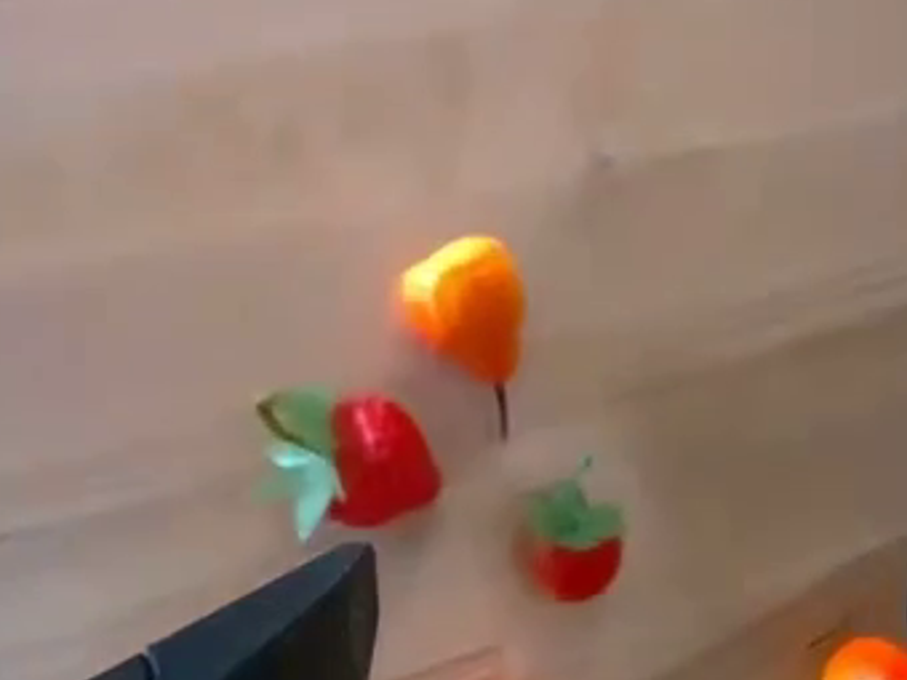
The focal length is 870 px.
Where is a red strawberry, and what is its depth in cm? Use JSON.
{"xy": [574, 545], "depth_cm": 22.4}
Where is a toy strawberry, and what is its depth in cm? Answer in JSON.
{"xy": [350, 452], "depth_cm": 20.3}
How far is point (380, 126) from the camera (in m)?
0.233
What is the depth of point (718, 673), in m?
0.256
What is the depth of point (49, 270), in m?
0.205
